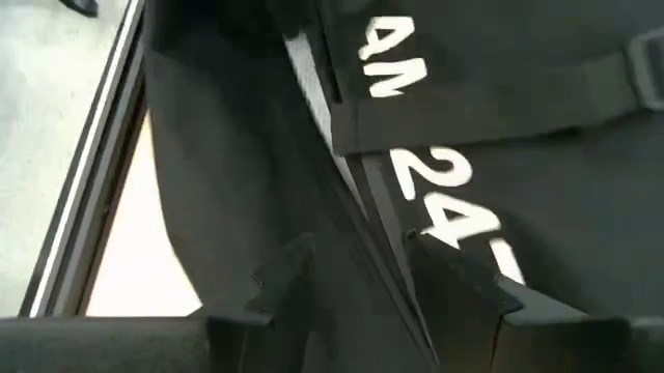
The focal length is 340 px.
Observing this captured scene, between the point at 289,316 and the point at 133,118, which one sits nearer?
the point at 289,316

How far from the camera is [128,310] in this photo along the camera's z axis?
0.23 metres

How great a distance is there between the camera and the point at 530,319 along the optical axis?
0.06m

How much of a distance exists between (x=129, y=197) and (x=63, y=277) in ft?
0.22

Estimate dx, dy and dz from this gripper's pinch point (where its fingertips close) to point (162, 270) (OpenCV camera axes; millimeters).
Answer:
(-132, 39, 127)

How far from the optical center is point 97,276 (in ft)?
0.79

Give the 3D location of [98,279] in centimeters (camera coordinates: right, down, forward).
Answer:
(-17.1, 6.5, 24.0)

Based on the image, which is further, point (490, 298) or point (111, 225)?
point (111, 225)

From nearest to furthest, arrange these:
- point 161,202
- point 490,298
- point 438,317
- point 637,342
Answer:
point 637,342 → point 490,298 → point 438,317 → point 161,202

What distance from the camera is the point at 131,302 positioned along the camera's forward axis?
0.24 m

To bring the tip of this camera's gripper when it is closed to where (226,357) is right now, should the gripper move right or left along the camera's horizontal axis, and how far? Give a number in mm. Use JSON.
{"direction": "left", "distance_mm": 23}

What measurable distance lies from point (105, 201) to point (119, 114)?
0.07 metres

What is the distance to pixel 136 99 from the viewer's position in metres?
0.25

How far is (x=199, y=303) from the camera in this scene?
23.0 cm

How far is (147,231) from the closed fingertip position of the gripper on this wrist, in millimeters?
197

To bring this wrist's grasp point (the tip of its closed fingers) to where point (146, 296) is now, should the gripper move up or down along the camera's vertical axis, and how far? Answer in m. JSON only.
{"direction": "down", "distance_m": 0.057}

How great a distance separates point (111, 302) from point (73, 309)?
0.084ft

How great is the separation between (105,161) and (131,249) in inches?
2.65

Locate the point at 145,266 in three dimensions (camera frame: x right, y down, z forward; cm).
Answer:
(-13.5, 5.5, 23.9)

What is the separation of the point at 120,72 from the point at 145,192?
3.65 inches

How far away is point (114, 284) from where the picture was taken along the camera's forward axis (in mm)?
239

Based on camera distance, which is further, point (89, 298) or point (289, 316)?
point (89, 298)

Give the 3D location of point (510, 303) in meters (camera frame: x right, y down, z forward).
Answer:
(0.033, 0.021, 0.062)

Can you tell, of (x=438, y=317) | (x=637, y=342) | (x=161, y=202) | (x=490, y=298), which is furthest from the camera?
(x=161, y=202)

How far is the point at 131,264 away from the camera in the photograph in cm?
24.0

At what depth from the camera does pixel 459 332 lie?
0.07 meters
